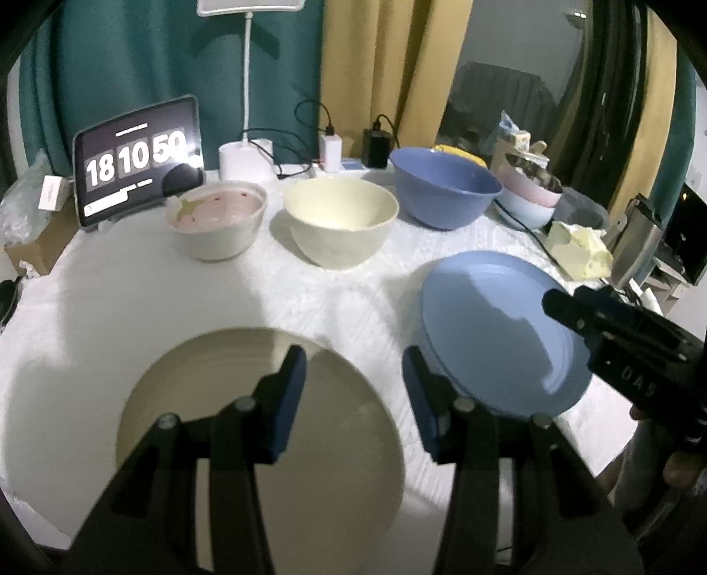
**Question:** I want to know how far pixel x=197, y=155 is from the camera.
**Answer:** Approximately 14.1 inches

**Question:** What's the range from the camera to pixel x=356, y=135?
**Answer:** Approximately 17.8 inches

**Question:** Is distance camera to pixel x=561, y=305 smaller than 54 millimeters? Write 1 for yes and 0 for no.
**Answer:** 0

